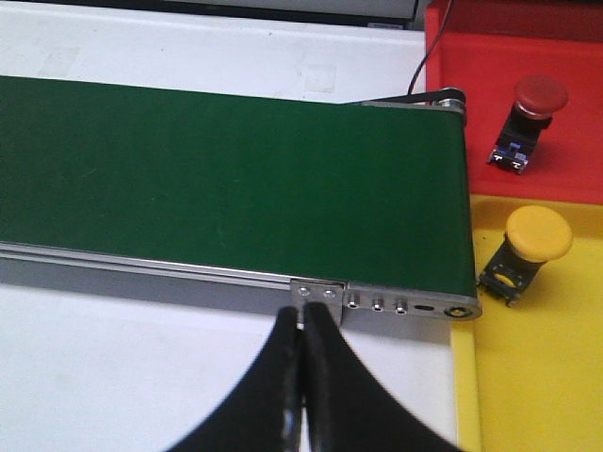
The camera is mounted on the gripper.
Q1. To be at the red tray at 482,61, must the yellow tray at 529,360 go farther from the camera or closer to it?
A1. farther

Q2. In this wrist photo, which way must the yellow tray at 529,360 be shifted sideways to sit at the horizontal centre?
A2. left

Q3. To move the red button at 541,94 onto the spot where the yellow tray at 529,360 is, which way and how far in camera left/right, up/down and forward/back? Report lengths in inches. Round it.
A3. left by 1, then down by 7, then back by 1

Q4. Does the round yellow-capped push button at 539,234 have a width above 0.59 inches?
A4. Yes.

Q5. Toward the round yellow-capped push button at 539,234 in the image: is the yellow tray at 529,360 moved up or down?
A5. up

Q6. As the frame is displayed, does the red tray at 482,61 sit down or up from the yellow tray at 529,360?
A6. up

